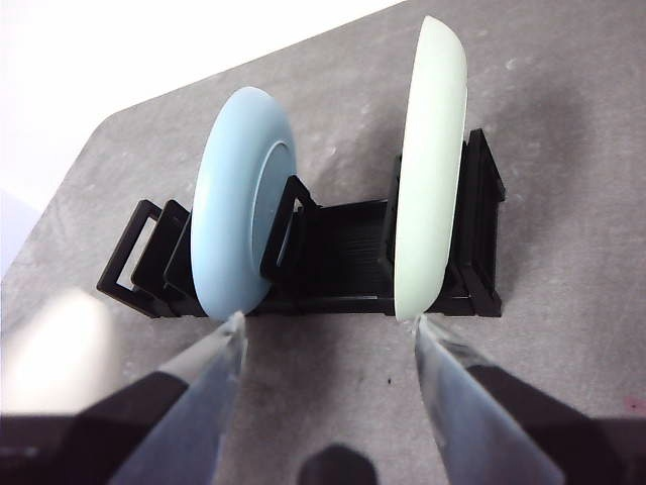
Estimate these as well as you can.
**Question:** Can you tell how far the rack seen at (x=332, y=244) is from the camera? Give it in millimetres. Return JSON.
**Answer:** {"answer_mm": 458}

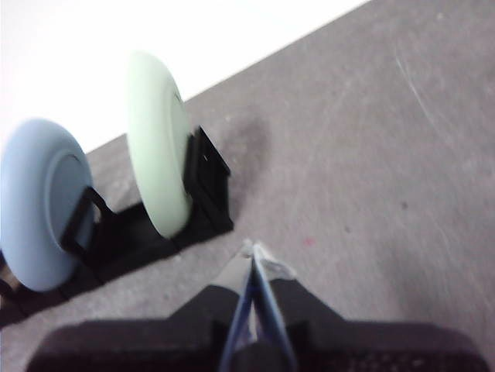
**Question:** Can you tell how far the sage-green plate seen at (x=157, y=144) is from the camera? Give it in millimetres. Return JSON.
**Answer:** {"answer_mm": 311}

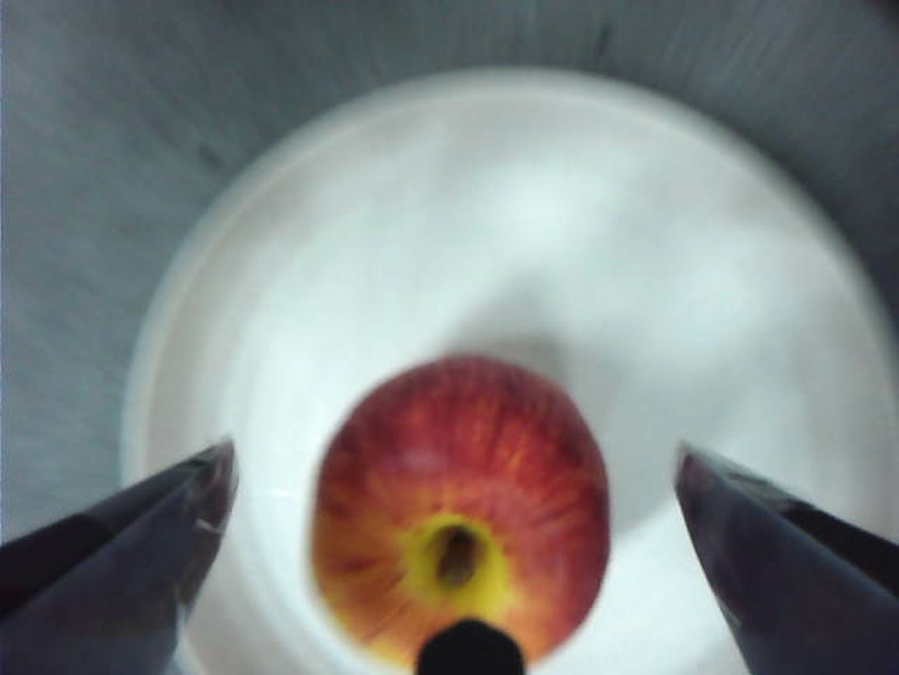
**Question:** Can you tell how far the plate seen at (x=562, y=252) is from the camera? Give it in millimetres. Return JSON.
**Answer:** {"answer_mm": 174}

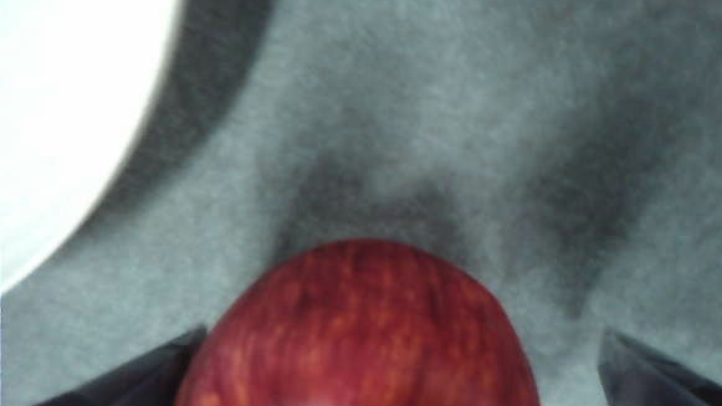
**Question:** Can you tell how far the apple seen at (x=359, y=385) is from the camera? Give it in millimetres. Return JSON.
**Answer:** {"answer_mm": 82}

